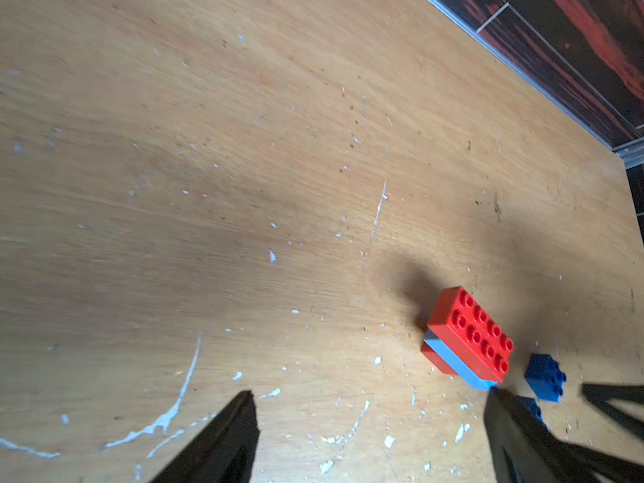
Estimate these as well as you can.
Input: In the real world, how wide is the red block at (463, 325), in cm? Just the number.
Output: 3.5
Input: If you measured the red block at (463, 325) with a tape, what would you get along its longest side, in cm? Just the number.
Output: 6.9
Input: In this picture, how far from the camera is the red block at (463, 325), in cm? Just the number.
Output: 20.2
